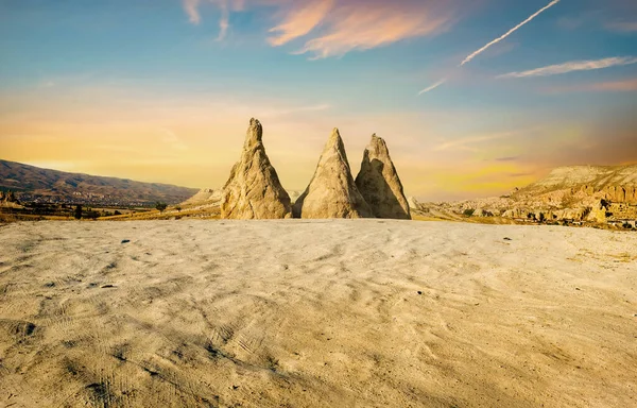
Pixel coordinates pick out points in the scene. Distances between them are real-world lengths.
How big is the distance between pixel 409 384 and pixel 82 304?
5108 millimetres

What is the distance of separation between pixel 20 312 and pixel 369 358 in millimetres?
5118

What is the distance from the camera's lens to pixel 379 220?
16.8m

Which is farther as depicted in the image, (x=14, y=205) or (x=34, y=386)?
(x=14, y=205)

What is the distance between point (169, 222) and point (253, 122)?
8.29 metres

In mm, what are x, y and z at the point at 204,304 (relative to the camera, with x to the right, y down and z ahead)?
(-1916, 1684, 6176)

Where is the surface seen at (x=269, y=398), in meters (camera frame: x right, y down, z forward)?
(-0.49, 1.94, 3.67)

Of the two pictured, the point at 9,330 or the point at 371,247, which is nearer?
the point at 9,330

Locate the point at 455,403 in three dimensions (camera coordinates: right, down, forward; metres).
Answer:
(1.43, 2.07, 3.82)

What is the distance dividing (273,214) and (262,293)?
1190 centimetres

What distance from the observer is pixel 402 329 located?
5.55 m

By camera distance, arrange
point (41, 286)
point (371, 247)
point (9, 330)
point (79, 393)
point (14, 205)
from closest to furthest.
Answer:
1. point (79, 393)
2. point (9, 330)
3. point (41, 286)
4. point (371, 247)
5. point (14, 205)

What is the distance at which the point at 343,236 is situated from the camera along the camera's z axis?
12375mm

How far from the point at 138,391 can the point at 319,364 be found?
197cm

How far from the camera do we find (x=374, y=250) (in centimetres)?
1060

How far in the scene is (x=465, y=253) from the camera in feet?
35.0

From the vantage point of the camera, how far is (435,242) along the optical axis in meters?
11.8

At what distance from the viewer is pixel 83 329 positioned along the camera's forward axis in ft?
16.3

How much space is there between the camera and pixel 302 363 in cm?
447

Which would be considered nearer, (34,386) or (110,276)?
(34,386)

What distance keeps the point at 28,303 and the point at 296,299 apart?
4.26 metres

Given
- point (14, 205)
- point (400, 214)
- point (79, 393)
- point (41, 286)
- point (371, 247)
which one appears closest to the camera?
point (79, 393)

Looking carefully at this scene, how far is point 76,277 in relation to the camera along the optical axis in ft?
23.8
